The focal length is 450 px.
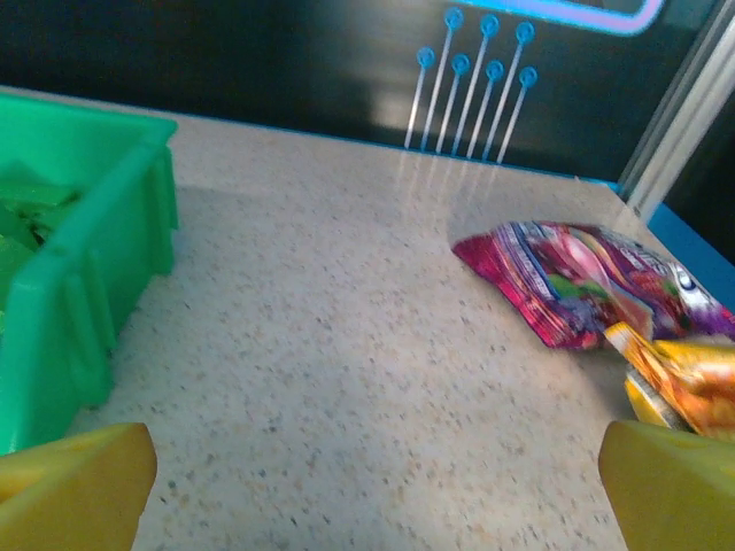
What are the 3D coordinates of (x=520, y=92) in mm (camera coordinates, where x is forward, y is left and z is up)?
(476, -161, 200)

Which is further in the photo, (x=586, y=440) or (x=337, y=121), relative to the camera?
(x=337, y=121)

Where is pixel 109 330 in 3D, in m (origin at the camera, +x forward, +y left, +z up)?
(0.173, 0.100, -0.019)

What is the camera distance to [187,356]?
216 mm

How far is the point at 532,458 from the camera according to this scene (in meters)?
0.203

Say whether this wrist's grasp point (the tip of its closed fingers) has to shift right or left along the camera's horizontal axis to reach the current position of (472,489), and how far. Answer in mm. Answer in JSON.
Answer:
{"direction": "right", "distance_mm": 42}

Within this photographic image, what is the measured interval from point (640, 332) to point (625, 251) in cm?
6.5

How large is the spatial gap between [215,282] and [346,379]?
0.326 feet

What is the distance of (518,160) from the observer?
522mm

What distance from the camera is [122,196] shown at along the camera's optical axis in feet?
0.587

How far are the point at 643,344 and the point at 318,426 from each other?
0.158 meters

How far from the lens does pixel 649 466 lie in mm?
78

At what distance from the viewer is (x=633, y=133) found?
0.502m

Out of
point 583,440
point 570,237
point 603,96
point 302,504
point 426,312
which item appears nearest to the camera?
point 302,504

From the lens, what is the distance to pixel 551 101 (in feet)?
1.577

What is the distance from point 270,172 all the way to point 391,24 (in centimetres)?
19.8

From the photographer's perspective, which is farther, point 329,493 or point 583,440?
point 583,440

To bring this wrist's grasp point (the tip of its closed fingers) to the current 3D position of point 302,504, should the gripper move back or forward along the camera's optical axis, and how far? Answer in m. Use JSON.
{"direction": "forward", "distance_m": 0.077}

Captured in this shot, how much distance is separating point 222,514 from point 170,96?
1.471 ft

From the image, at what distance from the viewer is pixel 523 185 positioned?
45.5cm

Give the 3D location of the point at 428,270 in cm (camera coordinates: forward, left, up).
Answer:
(30.8, -4.1, 0.7)

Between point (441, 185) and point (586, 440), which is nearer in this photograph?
point (586, 440)

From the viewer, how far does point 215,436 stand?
18.6 centimetres

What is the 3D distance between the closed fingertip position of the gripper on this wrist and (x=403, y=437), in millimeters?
114

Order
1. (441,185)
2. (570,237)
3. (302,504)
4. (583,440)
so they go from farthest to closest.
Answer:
1. (441,185)
2. (570,237)
3. (583,440)
4. (302,504)

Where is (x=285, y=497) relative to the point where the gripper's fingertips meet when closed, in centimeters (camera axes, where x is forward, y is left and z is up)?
(7.8, 3.3, -4.9)

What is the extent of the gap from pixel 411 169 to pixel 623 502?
0.384 m
